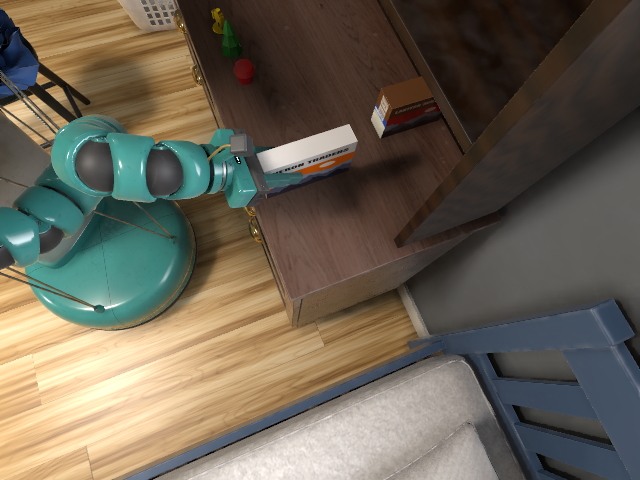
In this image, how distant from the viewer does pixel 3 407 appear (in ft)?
4.303

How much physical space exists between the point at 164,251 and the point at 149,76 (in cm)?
92.1

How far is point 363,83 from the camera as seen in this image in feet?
2.785

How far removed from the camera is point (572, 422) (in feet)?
2.647

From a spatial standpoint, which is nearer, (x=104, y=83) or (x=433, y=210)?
(x=433, y=210)

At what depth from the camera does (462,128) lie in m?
0.427

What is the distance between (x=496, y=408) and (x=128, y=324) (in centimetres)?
115.9

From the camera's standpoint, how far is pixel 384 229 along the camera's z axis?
74.9 cm

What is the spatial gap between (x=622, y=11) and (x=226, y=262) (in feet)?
4.626

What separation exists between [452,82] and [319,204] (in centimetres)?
36.3

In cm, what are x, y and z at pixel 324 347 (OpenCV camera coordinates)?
(1.7, 40.0, 144.8)

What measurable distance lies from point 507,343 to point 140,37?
195.9cm

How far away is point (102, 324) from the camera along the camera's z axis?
4.164 ft

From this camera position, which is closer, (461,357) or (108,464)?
(461,357)

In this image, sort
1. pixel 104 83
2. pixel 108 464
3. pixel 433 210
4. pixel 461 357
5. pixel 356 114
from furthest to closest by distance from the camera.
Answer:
pixel 104 83, pixel 108 464, pixel 461 357, pixel 356 114, pixel 433 210

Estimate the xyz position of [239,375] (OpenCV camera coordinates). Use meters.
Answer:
(-0.289, 0.487, 1.397)

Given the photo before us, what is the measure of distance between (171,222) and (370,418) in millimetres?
907

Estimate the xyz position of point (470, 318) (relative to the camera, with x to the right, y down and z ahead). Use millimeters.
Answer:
(414, 216, 1071)

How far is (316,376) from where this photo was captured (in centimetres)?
141.5

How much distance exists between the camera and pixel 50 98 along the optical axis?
1.282 meters

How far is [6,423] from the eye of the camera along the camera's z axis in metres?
1.298

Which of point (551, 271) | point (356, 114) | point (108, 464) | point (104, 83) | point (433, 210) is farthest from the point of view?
point (104, 83)

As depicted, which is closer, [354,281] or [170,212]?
[354,281]
